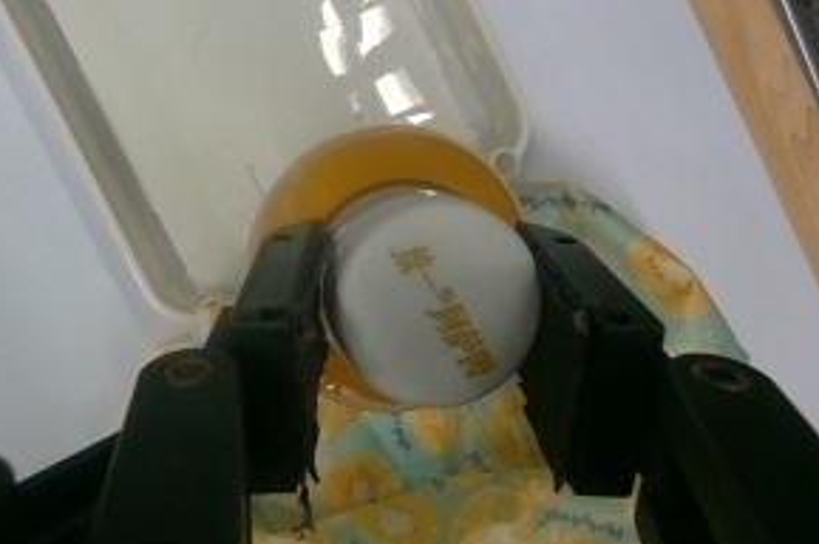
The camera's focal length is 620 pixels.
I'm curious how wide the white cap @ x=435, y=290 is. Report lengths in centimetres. 3.1
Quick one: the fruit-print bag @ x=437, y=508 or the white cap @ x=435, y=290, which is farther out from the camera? fruit-print bag
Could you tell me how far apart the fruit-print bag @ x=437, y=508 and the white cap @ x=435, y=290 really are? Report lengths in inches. 9.6
